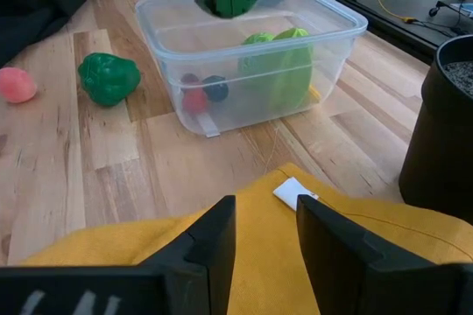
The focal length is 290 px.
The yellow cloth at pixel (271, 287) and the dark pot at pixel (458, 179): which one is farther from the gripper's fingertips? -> The dark pot.
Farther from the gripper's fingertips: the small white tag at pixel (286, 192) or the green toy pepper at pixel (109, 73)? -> The green toy pepper.
